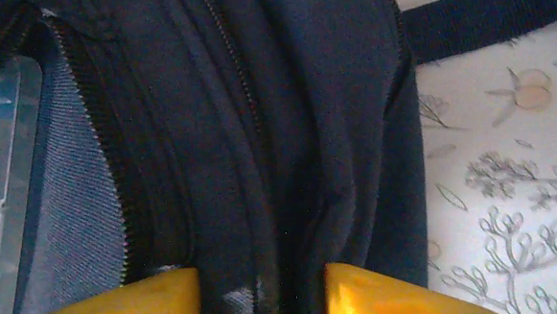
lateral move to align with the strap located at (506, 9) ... 0.097 metres to the right.
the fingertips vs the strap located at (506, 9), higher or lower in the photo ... Lower.
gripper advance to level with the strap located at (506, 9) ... 0.081 metres.
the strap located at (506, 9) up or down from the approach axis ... Up.
